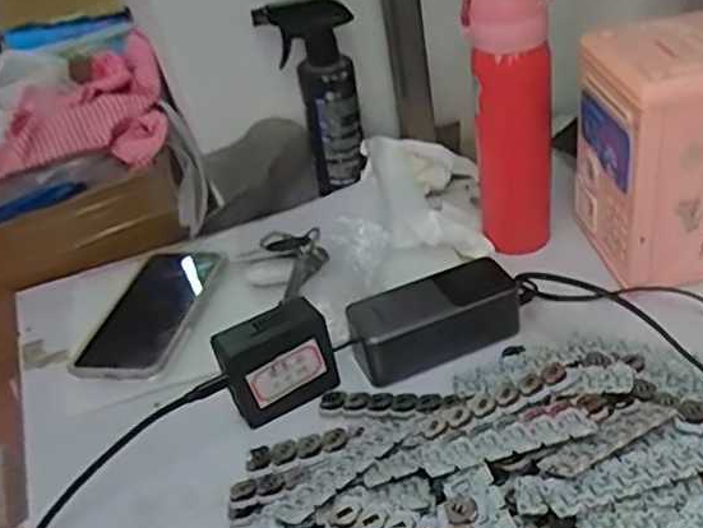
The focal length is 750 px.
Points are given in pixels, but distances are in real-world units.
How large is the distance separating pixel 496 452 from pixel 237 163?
45.8 cm

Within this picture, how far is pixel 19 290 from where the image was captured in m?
0.790

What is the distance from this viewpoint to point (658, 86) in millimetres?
519

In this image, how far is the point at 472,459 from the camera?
44.9 cm

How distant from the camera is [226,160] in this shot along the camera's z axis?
78.8 cm

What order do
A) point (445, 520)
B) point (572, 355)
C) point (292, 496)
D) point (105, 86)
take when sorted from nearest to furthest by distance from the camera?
point (445, 520), point (292, 496), point (572, 355), point (105, 86)

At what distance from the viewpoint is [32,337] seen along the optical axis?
27.80 inches

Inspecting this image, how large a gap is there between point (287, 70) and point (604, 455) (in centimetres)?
50.8

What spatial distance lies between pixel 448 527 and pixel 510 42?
0.386 metres

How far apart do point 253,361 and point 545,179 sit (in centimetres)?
32.0

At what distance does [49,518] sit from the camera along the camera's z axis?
20.25 inches

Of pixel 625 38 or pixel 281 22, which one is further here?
pixel 281 22

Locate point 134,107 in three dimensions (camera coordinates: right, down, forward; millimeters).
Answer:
(-242, -175, 901)

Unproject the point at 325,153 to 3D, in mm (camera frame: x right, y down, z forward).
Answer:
(-24, -110, 776)

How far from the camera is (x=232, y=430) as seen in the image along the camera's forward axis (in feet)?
1.870

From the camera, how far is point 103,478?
544 mm

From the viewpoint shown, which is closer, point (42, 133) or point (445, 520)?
point (445, 520)

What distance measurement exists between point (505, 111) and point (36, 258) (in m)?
0.477

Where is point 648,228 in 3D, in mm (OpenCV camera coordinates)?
(239, -29, 588)

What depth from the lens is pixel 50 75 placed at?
3.309 ft

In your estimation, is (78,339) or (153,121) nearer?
(78,339)

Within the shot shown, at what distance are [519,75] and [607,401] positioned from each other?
28.1 cm

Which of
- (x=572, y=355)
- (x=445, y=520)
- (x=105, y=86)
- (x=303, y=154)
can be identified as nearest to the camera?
(x=445, y=520)
